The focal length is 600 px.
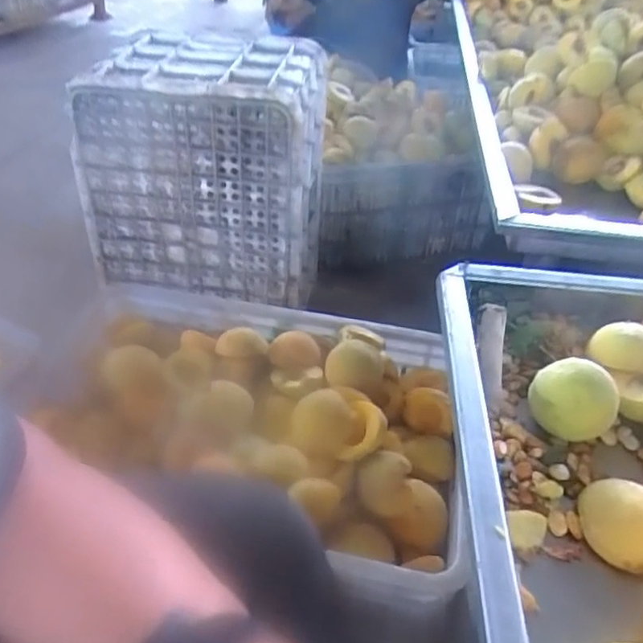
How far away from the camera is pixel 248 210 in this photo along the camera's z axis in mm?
974

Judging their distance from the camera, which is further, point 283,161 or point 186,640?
point 283,161

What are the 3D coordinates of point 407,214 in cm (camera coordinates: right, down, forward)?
(18.8, -23.8, 134.5)

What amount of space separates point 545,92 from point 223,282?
640 mm

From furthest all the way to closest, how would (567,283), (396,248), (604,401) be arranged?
(396,248), (567,283), (604,401)

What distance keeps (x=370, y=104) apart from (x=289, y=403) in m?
0.960

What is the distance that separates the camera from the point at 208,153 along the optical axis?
0.923 meters

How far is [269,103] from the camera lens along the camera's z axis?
0.852 meters

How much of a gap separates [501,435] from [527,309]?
17.6 centimetres

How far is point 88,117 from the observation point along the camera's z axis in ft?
3.013

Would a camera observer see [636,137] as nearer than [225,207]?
Yes

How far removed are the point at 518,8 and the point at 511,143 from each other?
3.629ft

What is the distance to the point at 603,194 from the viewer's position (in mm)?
873

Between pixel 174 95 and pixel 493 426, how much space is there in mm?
666

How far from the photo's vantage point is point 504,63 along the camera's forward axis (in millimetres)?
1213

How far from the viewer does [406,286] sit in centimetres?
147.2

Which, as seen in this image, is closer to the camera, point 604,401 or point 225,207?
point 604,401

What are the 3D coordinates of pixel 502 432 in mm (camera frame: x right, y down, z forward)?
(141, 86, 480)

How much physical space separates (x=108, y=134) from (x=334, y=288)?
2.541ft

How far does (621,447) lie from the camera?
49.8 cm

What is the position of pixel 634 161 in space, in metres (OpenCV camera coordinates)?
(0.435, -0.224, 0.862)

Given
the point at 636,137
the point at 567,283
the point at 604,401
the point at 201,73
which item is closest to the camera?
the point at 604,401

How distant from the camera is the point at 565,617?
0.381m
